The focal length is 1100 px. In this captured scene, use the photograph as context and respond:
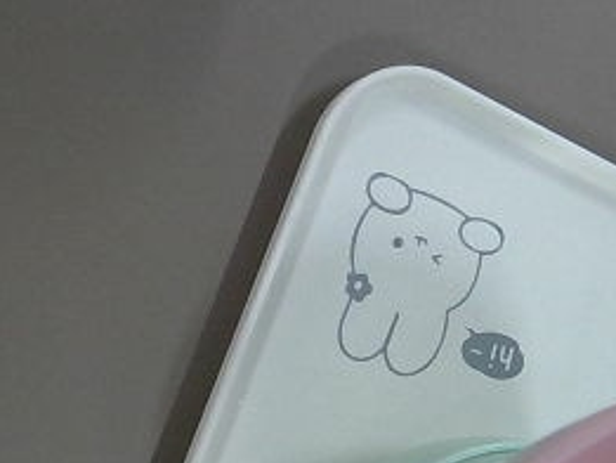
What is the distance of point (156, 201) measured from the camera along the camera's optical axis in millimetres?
342

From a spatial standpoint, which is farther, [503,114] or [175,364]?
[503,114]

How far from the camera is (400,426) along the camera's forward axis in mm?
389

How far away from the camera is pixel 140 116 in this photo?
0.337 m

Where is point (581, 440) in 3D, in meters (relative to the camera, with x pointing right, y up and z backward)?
(0.049, -0.037, -0.196)

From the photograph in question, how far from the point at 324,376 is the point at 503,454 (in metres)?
0.068

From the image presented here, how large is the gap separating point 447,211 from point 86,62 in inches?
5.36

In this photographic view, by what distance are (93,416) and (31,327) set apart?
35mm

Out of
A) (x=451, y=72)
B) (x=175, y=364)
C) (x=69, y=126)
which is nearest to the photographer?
(x=69, y=126)

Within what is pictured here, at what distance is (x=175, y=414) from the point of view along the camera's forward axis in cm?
35.2

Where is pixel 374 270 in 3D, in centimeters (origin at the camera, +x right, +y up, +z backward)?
(2.2, -1.3, -37.7)

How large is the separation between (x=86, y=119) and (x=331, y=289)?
10.1 centimetres

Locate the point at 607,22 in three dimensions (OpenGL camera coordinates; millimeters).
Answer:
(109, 76, -410)

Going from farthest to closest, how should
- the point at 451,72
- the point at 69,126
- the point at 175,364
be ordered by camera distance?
1. the point at 451,72
2. the point at 175,364
3. the point at 69,126

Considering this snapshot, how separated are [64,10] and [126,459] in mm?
141

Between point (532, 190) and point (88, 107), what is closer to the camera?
point (88, 107)

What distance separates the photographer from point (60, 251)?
33.0 centimetres

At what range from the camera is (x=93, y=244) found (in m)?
0.335

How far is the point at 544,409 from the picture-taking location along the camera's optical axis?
1.364ft

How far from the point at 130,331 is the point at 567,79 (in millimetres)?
184

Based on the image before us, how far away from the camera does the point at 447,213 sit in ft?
1.269

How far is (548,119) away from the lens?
40.4 cm

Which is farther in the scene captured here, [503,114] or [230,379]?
[503,114]
